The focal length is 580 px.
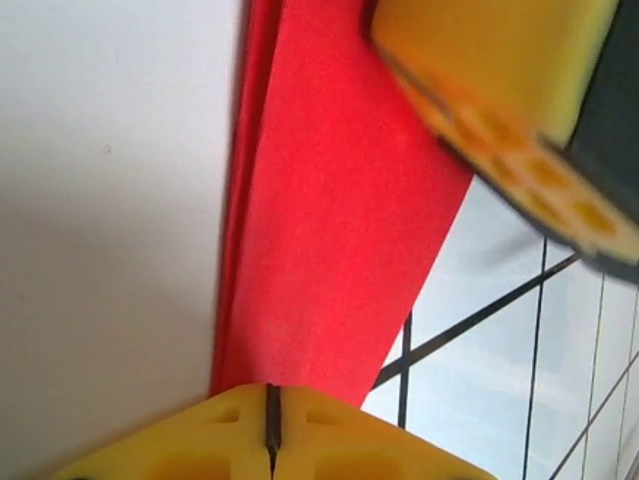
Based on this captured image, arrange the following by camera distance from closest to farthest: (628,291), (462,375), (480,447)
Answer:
(462,375), (480,447), (628,291)

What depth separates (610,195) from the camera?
91 millimetres

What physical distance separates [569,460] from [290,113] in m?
0.271

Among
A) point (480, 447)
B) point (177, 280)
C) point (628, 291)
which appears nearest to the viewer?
point (177, 280)

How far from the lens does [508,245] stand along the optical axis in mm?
186

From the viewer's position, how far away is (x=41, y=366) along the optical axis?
6.6 cm

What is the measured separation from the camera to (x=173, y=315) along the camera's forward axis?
0.082 metres

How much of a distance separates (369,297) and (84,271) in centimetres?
6.6

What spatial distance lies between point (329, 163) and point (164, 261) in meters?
0.037

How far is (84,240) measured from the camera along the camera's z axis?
68 millimetres

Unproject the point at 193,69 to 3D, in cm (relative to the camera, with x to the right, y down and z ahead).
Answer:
(-1.7, -2.4, 7.7)

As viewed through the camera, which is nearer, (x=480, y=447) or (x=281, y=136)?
(x=281, y=136)

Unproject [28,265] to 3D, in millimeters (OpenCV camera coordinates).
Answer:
(-33, 3, 63)

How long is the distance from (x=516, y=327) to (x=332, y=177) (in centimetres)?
12.5

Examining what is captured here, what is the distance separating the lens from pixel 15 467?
0.216 ft

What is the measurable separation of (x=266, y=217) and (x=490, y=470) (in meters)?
0.151

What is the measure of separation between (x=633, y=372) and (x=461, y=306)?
0.316m

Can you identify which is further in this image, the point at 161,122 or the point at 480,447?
the point at 480,447

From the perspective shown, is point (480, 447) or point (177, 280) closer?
point (177, 280)

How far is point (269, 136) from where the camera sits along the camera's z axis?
3.54 inches

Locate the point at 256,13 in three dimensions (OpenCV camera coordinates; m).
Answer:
(-0.009, -0.033, 0.083)

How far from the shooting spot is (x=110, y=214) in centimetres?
7.1

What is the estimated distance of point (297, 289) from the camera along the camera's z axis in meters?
0.102
